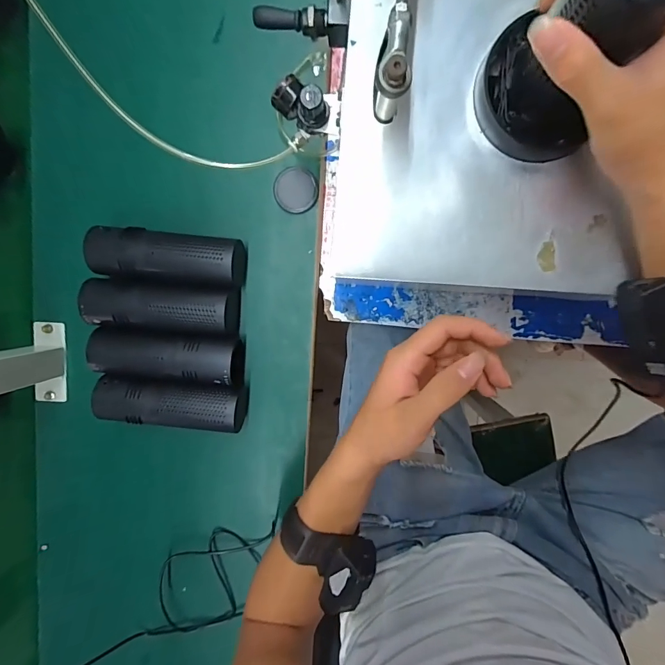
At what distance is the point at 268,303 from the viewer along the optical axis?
46.4cm

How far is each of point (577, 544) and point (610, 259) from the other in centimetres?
31.5

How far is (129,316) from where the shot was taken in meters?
0.418

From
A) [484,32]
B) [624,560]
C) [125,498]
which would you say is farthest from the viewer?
[125,498]

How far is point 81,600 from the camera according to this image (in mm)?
547

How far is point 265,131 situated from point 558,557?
59.2cm

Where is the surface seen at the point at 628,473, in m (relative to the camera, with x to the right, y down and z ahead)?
(0.340, 0.162, 0.437)

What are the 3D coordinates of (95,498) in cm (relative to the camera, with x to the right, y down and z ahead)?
(-34.0, 23.9, 54.7)

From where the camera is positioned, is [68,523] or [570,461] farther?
[68,523]

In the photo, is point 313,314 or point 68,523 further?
point 68,523

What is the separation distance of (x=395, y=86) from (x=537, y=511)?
0.447 metres

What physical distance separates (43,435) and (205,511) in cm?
23.0

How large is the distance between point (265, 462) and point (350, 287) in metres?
0.250

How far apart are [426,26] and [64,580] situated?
2.557 ft

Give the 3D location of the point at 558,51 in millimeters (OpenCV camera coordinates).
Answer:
(120, -149, 202)

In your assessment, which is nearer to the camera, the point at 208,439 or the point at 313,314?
the point at 313,314

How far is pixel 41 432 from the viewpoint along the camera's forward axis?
0.488 metres

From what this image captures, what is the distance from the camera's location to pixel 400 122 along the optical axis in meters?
0.301

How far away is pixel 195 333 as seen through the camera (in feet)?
1.378

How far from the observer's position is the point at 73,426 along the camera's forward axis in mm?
503

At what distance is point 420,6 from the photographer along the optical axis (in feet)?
0.964

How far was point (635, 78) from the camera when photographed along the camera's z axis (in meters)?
0.207

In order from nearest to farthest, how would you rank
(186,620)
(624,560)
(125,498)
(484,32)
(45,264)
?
(484,32) < (624,560) < (45,264) < (186,620) < (125,498)
